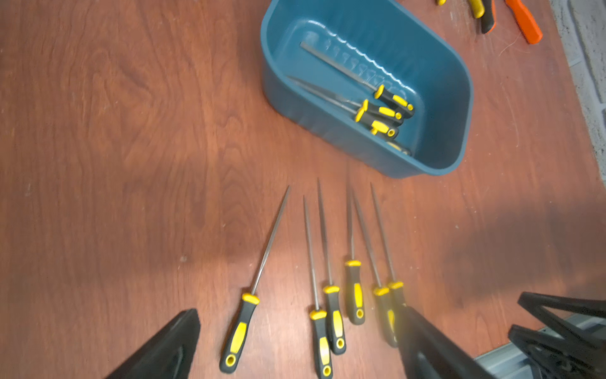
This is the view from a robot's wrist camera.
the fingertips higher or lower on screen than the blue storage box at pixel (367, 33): lower
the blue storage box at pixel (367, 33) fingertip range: 317 millimetres
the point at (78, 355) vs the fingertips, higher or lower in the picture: lower
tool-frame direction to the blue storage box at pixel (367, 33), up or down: up
